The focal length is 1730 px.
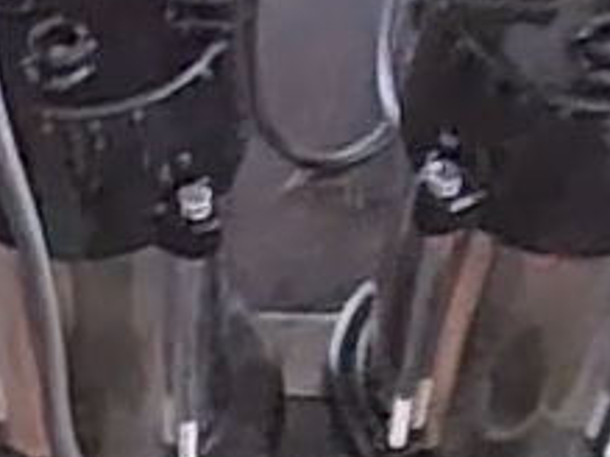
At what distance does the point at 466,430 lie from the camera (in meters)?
0.602

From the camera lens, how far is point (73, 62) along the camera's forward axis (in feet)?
1.444

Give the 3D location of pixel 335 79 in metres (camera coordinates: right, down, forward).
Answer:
(0.012, -0.062, 0.730)

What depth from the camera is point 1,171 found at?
0.445m

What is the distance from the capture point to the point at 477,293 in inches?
22.86

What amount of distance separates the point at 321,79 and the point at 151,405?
0.677 feet

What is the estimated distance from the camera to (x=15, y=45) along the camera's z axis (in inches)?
17.54

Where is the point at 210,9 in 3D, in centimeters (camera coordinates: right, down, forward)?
(-2.5, -5.7, 45.1)

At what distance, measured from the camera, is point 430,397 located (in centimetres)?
58.9

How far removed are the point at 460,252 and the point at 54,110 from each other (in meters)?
0.170

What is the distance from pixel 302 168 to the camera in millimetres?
703

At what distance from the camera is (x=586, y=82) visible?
45.3 centimetres

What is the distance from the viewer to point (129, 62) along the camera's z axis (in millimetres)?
467

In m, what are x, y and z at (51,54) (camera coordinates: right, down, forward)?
(-0.065, -0.045, 0.440)
